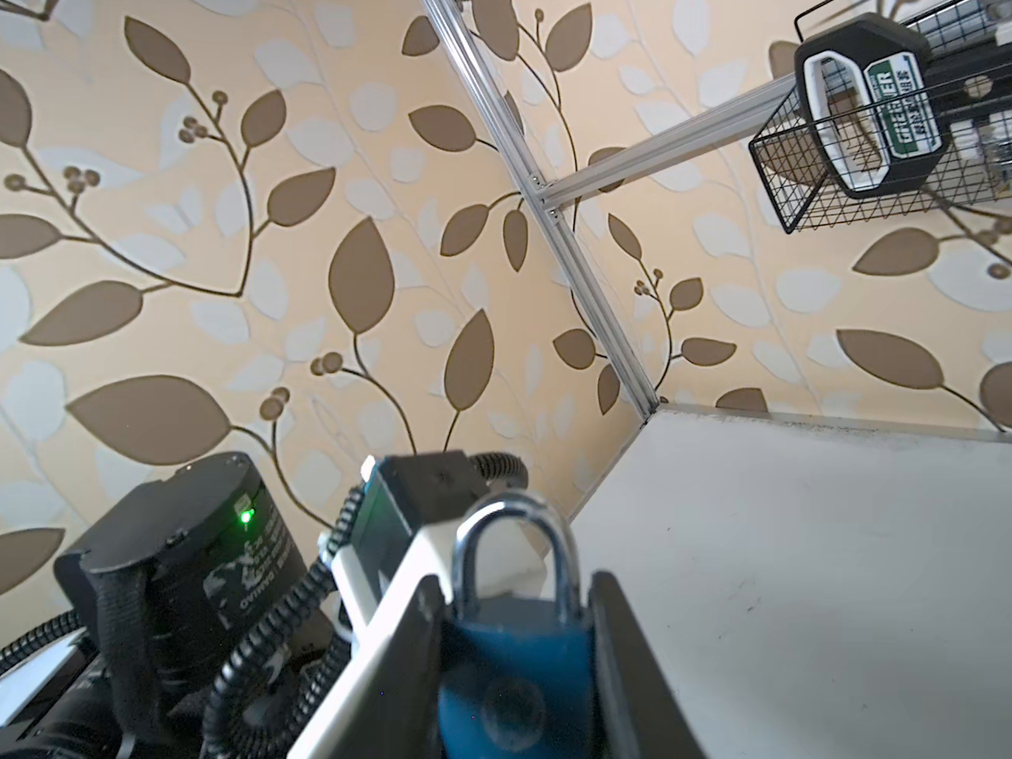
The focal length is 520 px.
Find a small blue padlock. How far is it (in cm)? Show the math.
Location: (519, 645)
Edge pixels: (444, 636), (591, 636)
Size in the image = 591 - 444 = 147 px
Physical size ≈ 2.2 cm
Depth = focal length * physical size / size in the image = 520 * 2.2 / 147 = 7.8 cm
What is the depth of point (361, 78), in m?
0.77
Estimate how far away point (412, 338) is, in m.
0.78
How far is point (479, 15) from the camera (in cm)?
81.5
